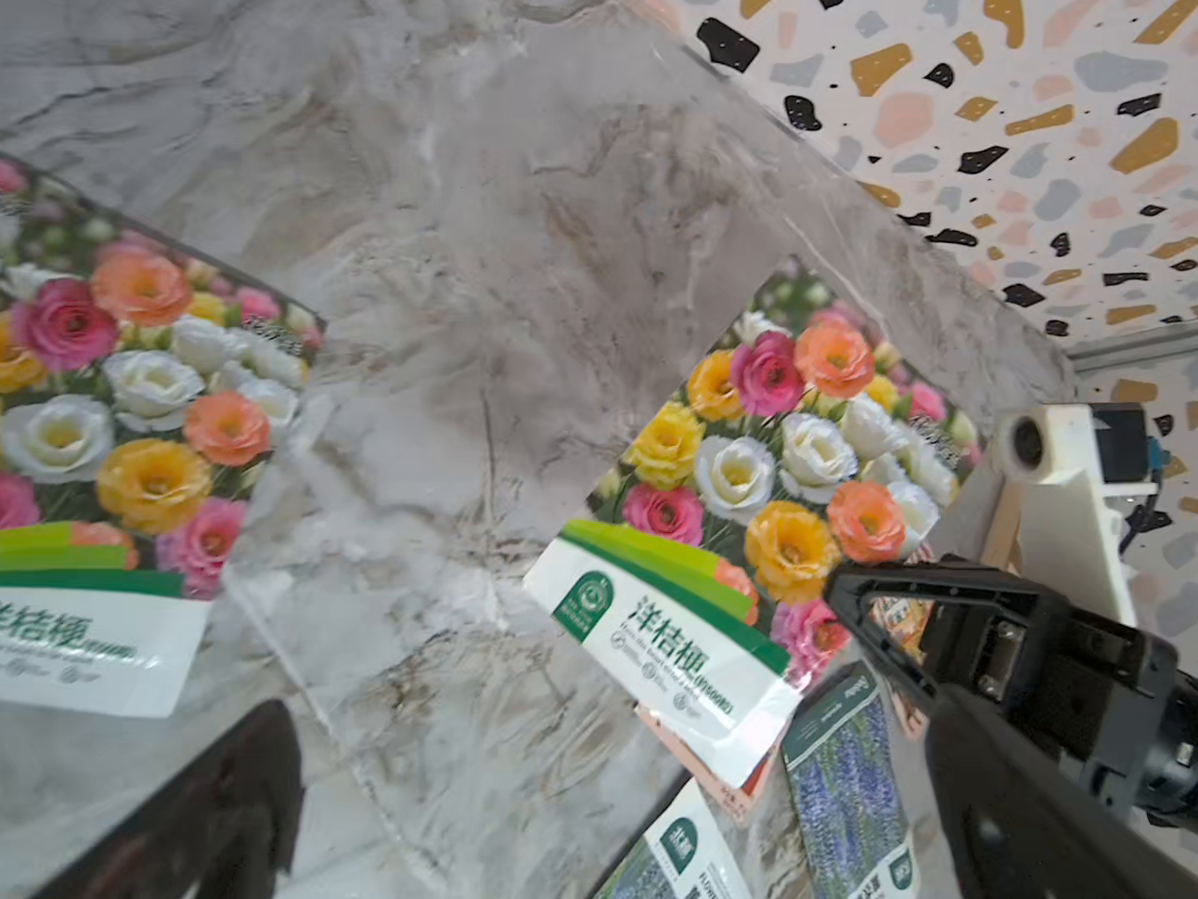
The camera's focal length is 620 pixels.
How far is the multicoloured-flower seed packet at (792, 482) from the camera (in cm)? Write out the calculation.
True span ≈ 17.0 cm
Opposite edges: (626, 686), (898, 352)
Span in pixels = √((898 - 626)² + (686 - 352)²) = 431 px
Distance = focal length × true span / span in pixels = 620 × 17.0 / 431 = 24.5 cm
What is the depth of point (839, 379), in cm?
26.3
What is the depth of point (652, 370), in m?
0.434
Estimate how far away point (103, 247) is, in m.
0.267
